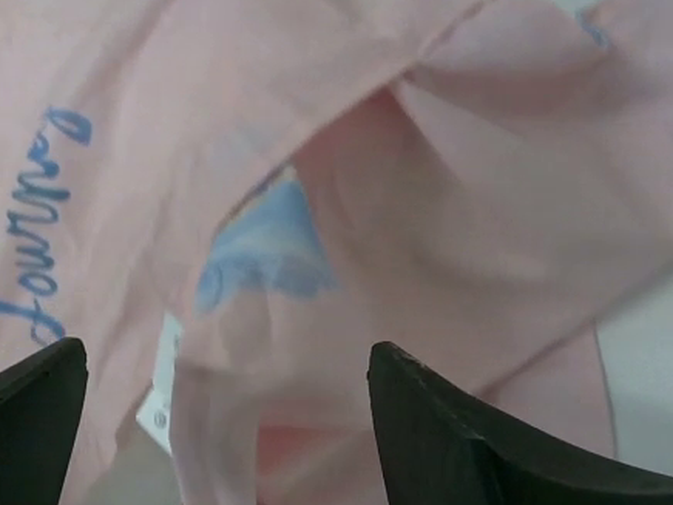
Q1. Tell me whether the pink fabric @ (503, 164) sits left of the fingers. Yes or no?
A1. No

Q2. How far into the scene is the pink fabric, counting from the camera? Round it.
A2. 0.25 m

